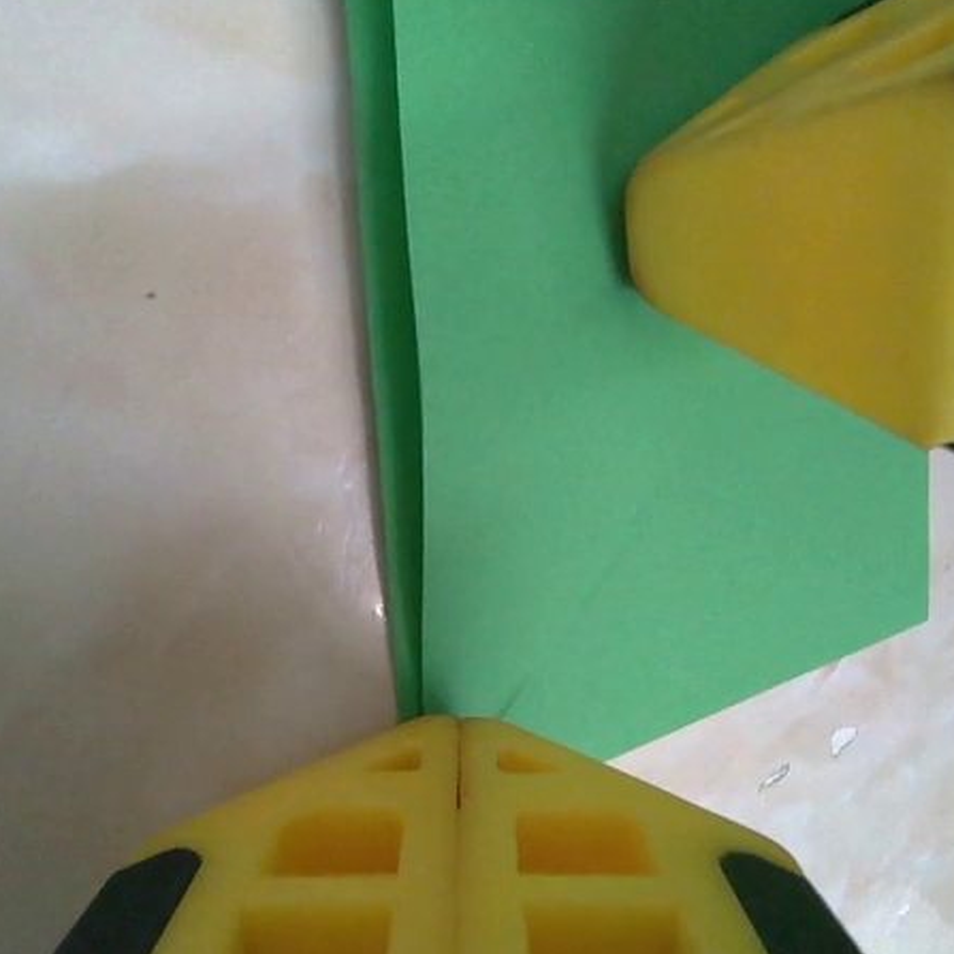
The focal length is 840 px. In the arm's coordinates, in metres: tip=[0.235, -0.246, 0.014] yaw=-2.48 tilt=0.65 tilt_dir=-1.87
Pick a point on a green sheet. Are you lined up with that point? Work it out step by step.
Green sheet: pixel (639, 530)
Spot straight below the gripper: (448, 756)
Offset right in the image ≈ 0.027 m
Offset up in the image ≈ 0.025 m
Image right, in the arm's axes = (cos(yaw), sin(yaw)) = (cos(-2.48), sin(-2.48)) = (-0.789, -0.614)
Image up, in the arm's axes = (-sin(yaw), cos(yaw)) = (0.614, -0.789)
Move = offset right × image right + offset up × image up = 0.027 × (-0.789, -0.614) + 0.025 × (0.614, -0.789) = (-0.006, -0.036) m
Target = tip + move = (0.235, -0.246) + (-0.006, -0.036) = (0.229, -0.282) m
Length of the move = √((-0.006)² + (-0.036)²) = 0.036 m
Lined up (within 0.02 m)? 0.036 ≥ 0.02, so no
